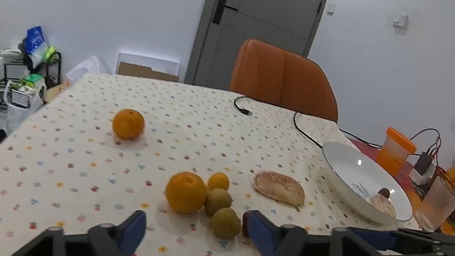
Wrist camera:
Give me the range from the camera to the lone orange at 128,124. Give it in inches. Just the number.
11.1
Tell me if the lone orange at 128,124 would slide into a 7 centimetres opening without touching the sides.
Yes.
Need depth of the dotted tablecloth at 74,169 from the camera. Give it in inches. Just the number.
8.9
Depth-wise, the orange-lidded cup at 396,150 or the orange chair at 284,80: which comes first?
orange-lidded cup
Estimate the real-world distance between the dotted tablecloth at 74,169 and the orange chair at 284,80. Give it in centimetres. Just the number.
71.4
